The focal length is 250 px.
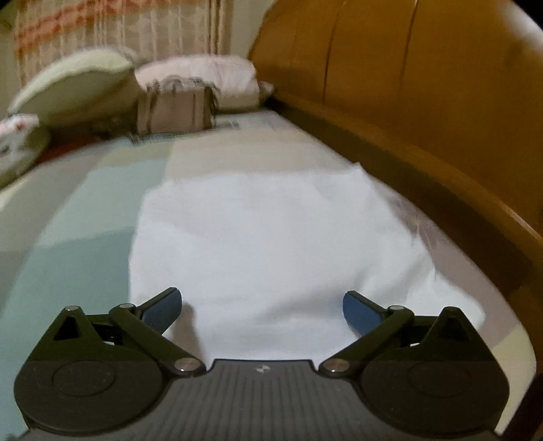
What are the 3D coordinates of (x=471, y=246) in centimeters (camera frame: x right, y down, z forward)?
(23.0, 1.6, 20.7)

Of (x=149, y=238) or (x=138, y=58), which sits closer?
(x=149, y=238)

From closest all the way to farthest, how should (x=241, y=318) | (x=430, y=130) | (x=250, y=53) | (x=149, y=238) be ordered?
(x=241, y=318) < (x=149, y=238) < (x=430, y=130) < (x=250, y=53)

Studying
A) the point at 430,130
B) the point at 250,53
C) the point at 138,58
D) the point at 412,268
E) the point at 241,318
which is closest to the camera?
the point at 241,318

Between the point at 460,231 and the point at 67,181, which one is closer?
the point at 460,231

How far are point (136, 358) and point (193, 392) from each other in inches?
0.79

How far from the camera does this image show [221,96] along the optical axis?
2.218 ft

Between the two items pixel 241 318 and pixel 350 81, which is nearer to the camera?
pixel 241 318

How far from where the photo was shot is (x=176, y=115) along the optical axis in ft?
1.797

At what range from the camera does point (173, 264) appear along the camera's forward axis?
0.167 meters

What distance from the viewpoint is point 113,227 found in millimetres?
245

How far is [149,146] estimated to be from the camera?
49.1 cm

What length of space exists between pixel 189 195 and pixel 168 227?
50mm

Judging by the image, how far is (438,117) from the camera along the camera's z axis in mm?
233

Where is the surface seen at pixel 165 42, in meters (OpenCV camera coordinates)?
(-0.875, -1.722, 1.690)

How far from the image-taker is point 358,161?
16.01 inches

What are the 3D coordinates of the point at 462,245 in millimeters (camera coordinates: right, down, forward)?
(227, 14, 221)

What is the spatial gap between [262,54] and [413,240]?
1.230 m

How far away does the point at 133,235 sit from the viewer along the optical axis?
0.234m

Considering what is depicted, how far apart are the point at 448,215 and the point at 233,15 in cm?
255.6

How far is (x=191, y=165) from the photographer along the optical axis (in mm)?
384

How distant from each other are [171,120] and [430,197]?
1.873ft

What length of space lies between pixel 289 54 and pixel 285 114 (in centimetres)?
23.6
